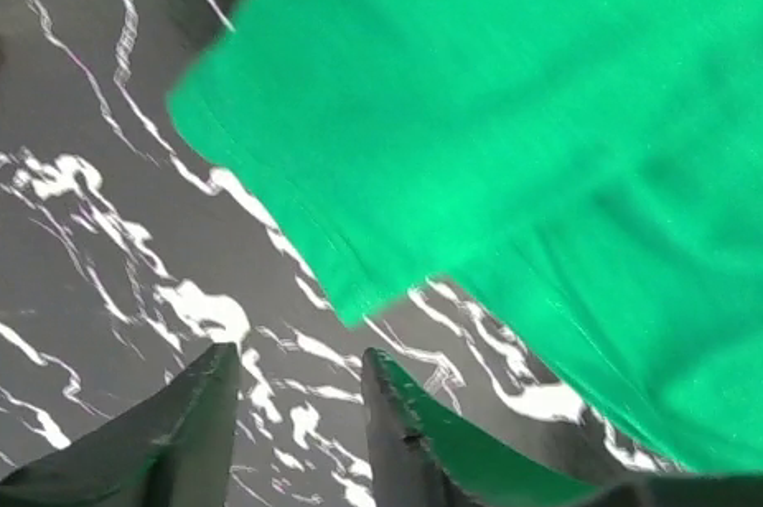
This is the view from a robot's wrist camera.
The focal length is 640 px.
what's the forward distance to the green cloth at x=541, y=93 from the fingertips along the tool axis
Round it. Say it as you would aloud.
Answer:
Eight centimetres.
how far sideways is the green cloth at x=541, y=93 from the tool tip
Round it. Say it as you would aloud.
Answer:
Seven centimetres to the right.
